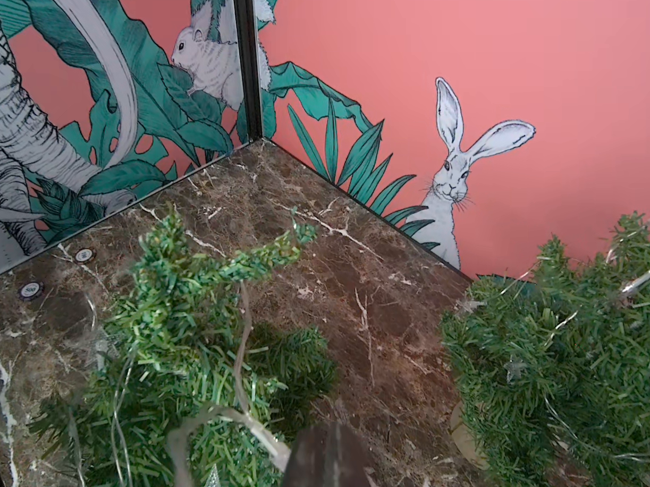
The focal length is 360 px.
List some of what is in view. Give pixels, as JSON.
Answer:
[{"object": "string light", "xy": [238, 351]}]

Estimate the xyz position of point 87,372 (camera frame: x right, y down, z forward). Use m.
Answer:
(-0.356, 0.180, 0.527)

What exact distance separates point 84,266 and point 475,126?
715mm

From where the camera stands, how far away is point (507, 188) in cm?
58.8

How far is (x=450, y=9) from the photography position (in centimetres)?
51.4

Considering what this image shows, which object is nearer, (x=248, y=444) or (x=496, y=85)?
(x=248, y=444)

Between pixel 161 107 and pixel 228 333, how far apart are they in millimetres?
697

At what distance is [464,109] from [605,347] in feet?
1.270

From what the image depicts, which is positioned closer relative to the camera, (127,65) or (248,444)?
(248,444)

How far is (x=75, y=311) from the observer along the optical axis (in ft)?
1.925

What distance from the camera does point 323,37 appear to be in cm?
68.0

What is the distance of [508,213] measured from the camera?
0.606 m

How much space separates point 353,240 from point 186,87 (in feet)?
1.561

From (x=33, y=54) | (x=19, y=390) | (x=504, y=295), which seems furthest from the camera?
(x=33, y=54)

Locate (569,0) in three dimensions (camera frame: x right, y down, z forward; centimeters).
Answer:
(28.8, -26.7, 42.6)

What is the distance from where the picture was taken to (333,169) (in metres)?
0.841

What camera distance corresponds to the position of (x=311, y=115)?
2.646ft

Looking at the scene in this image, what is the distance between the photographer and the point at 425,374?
0.566 meters
